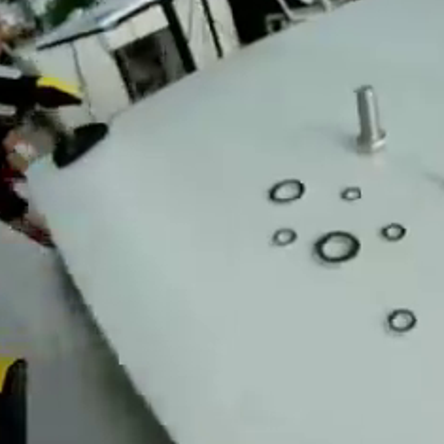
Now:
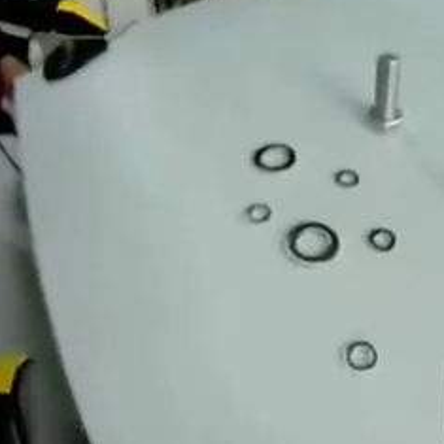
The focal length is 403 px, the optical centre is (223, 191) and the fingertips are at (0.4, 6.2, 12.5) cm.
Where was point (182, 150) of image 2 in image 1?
[201, 202]
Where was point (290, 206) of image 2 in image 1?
[309, 225]
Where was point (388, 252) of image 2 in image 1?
[400, 240]
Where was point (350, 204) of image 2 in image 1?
[360, 213]
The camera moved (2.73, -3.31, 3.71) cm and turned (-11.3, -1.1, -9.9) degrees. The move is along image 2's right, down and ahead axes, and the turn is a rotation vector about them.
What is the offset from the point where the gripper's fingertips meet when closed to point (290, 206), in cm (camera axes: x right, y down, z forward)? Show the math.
Match in image 1: (309, 225)
Lens distortion: small
With the camera's turn undone = (309, 225) rotated by (11.3, 1.1, 9.9) degrees = (317, 161)
Shift in y = 161 - 206 = -45 px
Pixels from centre = 161 - 191 = -30 px
Depth = (focal length * move down - pixels from centre * move ahead) / shift = (403 * (-3.31) - (-30) * 3.71) / (-45) = (-1333.93 - (-111.3)) / (-45) = -1222.63 / (-45) = 27.2 cm
Right of the camera = (x - centre x) * depth / focal length = (290 - 223) * 27.2 / 403 = 4.5 cm
Down from the camera = (y - centre y) * depth / focal length = (206 - 191) * 27.2 / 403 = 1.0 cm
Offset = (right, down, depth) - fingertips = (4.5, 1.0, 27.2) - (0.4, 6.2, 12.5) = (4.1, -5.2, 14.7) cm
If I closed now, would that point be between the fingertips? no
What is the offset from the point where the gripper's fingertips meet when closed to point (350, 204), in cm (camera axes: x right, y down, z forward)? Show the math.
Match in image 1: (360, 213)
Lens distortion: small
With the camera's turn undone = (360, 213) rotated by (11.3, 1.1, 9.9) degrees = (370, 158)
Shift in y = 158 - 204 = -46 px
Pixels from centre = 158 - 191 = -33 px
Depth = (focal length * move down - pixels from centre * move ahead) / shift = (403 * (-3.31) - (-33) * 3.71) / (-46) = (-1333.93 - (-122.43)) / (-46) = -1211.5 / (-46) = 26.3 cm
Right of the camera: about 8.6 cm
Down from the camera: about 0.9 cm
Offset = (right, down, depth) - fingertips = (8.6, 0.9, 26.3) - (0.4, 6.2, 12.5) = (8.2, -5.3, 13.8) cm
If I closed now, would that point be between the fingertips? no
